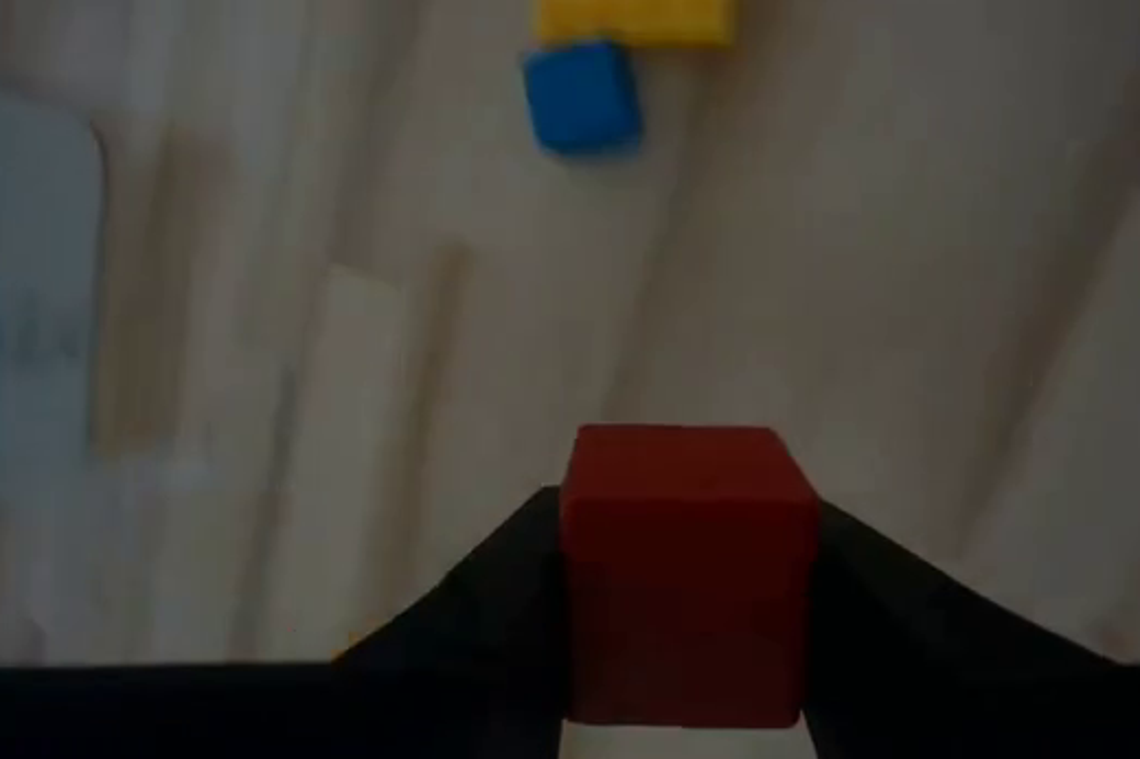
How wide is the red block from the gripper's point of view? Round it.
3cm

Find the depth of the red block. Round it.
8cm

